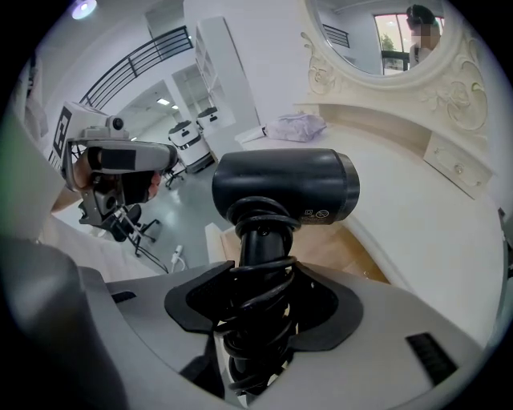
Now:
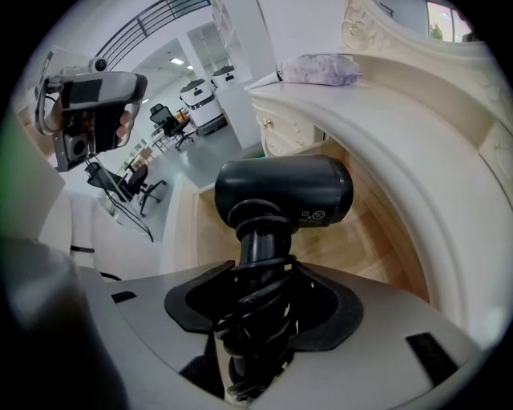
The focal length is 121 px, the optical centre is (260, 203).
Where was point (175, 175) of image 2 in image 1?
[168, 214]
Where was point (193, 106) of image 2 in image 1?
[182, 147]
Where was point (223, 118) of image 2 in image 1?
[210, 156]
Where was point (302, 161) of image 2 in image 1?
moved
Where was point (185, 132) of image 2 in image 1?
[174, 171]
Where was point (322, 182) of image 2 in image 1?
moved
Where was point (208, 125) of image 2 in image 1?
[196, 164]
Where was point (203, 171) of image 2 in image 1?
[196, 209]
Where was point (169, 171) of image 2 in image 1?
[161, 210]
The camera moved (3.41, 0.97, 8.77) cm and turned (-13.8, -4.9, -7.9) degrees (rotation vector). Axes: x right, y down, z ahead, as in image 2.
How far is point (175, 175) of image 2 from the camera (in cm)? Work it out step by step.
In image 1: (168, 214)
Lens distortion: too large to triangulate
Estimated depth: about 157.2 cm
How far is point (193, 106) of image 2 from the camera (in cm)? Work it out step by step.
In image 1: (182, 147)
Lens distortion: too large to triangulate
Estimated depth: about 164.2 cm
